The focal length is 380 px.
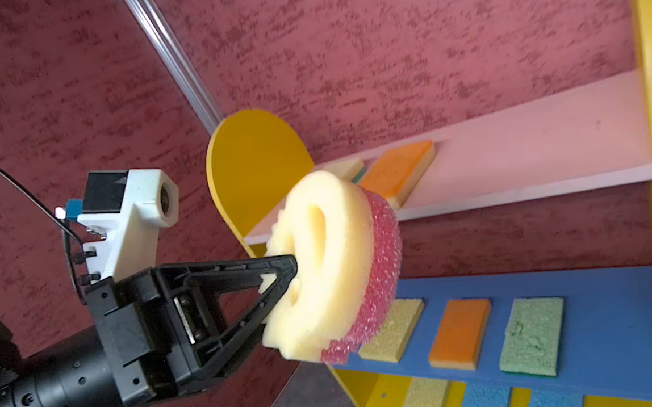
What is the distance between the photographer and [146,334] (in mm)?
208

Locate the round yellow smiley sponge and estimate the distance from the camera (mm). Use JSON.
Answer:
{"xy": [324, 271], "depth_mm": 201}

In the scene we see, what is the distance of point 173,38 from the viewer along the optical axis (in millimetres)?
851

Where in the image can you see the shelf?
(648, 89)

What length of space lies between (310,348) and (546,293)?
475 mm

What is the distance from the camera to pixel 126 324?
0.209 m

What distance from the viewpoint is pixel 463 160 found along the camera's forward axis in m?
0.410

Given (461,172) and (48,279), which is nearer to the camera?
(461,172)

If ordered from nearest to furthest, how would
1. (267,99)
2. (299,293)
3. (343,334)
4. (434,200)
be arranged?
1. (343,334)
2. (299,293)
3. (434,200)
4. (267,99)

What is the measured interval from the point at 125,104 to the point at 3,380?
663 mm

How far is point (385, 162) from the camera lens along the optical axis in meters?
0.464

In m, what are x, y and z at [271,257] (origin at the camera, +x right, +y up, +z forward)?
(-0.033, -0.033, 0.251)

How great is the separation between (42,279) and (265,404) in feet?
1.682

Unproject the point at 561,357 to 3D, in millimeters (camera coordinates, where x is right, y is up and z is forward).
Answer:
(301, -183, 431)

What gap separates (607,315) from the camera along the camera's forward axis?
442 millimetres

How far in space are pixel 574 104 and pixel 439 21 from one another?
0.723 feet

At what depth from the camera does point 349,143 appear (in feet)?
2.415

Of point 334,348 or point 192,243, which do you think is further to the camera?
point 192,243

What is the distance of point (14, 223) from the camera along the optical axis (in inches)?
26.26
